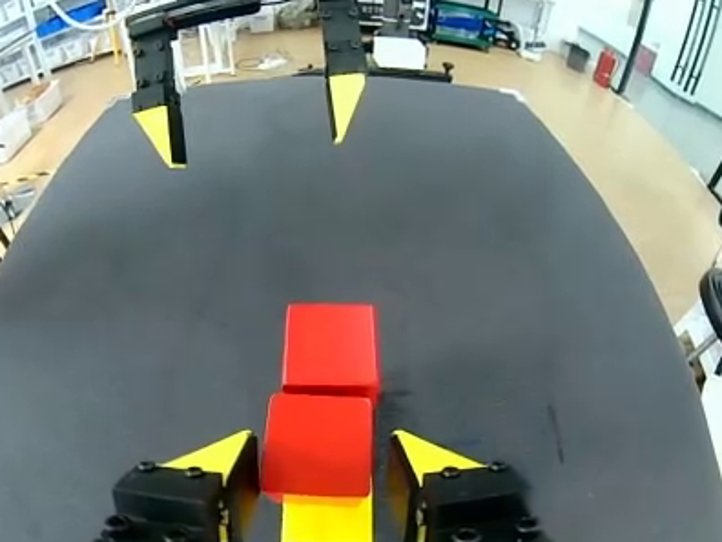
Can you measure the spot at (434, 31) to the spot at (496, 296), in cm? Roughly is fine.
Straight line: 372 centimetres.
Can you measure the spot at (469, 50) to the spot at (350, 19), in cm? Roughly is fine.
Straight line: 381 centimetres.
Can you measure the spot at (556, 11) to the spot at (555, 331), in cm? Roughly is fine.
Straight line: 486 centimetres.
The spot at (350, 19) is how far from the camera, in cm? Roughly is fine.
The spot at (350, 19) sits about 18 centimetres away.
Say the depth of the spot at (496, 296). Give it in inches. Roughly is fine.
Depth: 11 inches.
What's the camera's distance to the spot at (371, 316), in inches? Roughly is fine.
Looks like 5 inches.
